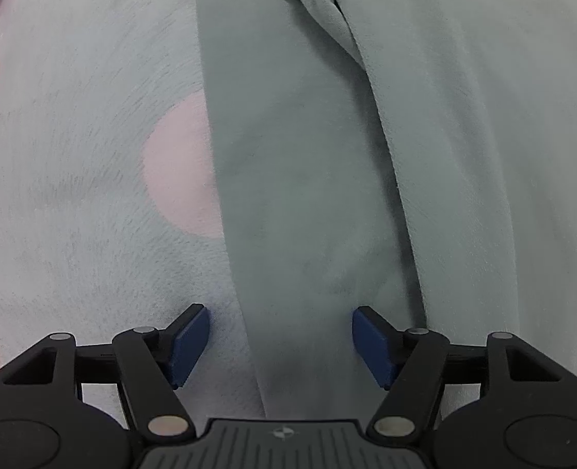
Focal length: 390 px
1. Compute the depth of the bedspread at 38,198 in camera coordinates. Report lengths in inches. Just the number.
6.2
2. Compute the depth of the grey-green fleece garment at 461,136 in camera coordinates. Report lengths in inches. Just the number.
6.7
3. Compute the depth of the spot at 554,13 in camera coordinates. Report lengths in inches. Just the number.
8.2
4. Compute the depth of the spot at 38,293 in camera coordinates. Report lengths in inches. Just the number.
5.9
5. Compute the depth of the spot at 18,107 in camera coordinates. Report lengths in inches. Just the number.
6.4
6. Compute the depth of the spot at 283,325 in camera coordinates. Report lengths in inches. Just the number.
6.2
